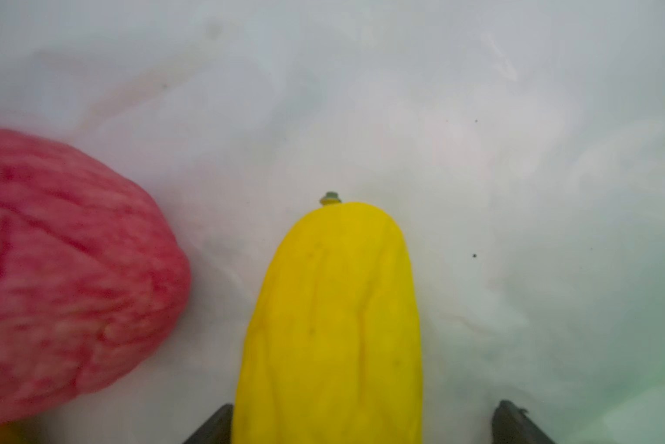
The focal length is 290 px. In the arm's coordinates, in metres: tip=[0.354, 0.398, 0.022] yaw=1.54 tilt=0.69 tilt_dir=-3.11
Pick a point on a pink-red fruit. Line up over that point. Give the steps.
Pink-red fruit: pixel (36, 278)
Where the gripper would land: (362, 410)
Gap right in the picture ≈ -0.065 m
Gap up in the picture ≈ 0.038 m
Picture right, in the arm's axes = (cos(yaw), sin(yaw)) = (cos(1.54), sin(1.54)) = (0.031, 1.000)
Picture up, in the arm's axes = (-sin(yaw), cos(yaw)) = (-1.000, 0.031)
Move = gap right × picture right + gap up × picture up = -0.065 × (0.031, 1.000) + 0.038 × (-1.000, 0.031) = (-0.040, -0.064) m
New position = tip + move = (0.354, 0.398) + (-0.040, -0.064) = (0.314, 0.334) m
Distance to move = √((-0.040)² + (-0.064)²) = 0.075 m
Lined up to begin with (within 0.02 m)? 0.075 ≥ 0.02, so no
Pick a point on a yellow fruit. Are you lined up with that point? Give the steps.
Yellow fruit: pixel (331, 337)
Where the gripper would land: (362, 410)
Gap right in the picture ≈ -0.006 m
Gap up in the picture ≈ 0.025 m
Picture right, in the arm's axes = (cos(yaw), sin(yaw)) = (cos(1.54), sin(1.54)) = (0.031, 1.000)
Picture up, in the arm's axes = (-sin(yaw), cos(yaw)) = (-1.000, 0.031)
Move = gap right × picture right + gap up × picture up = -0.006 × (0.031, 1.000) + 0.025 × (-1.000, 0.031) = (-0.025, -0.005) m
New position = tip + move = (0.354, 0.398) + (-0.025, -0.005) = (0.329, 0.393) m
Distance to move = √((-0.025)² + (-0.005)²) = 0.025 m
Lined up (within 0.02 m)? 0.025 ≥ 0.02, so no
